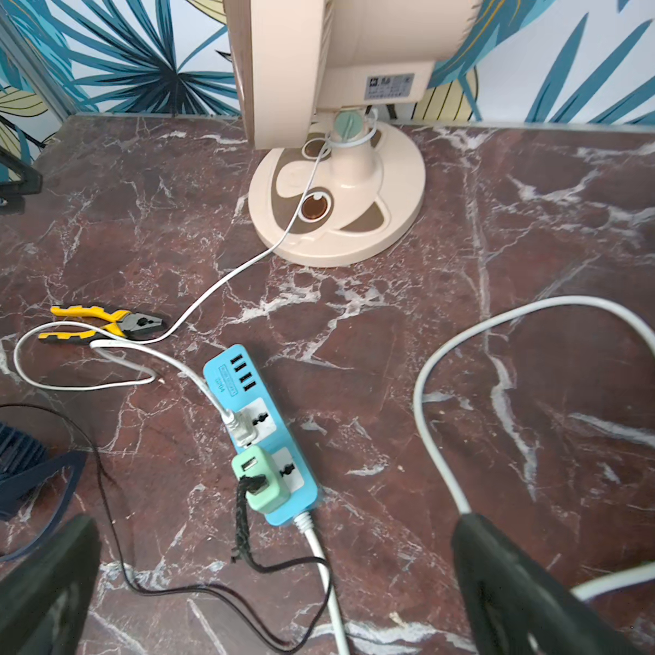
Input: How far is the light-blue power strip displaced sideways from the gripper fingers? [cm]
Output: Left: 4.6 cm
Input: Figure out the distance from the fingertips to the green adapter. [cm]
Output: 18.8 cm
Input: How far must the end effector move forward until its tips are level with the light-blue power strip? [cm]
Output: 24.6 cm
